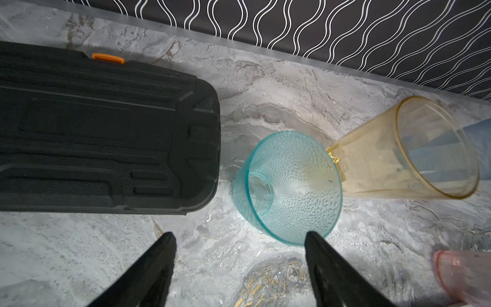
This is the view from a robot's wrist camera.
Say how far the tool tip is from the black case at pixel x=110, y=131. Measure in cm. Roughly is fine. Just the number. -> 15
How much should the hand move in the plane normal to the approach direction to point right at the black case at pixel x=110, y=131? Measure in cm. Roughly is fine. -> left: 12 / up: 3
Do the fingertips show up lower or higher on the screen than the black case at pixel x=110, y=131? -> lower
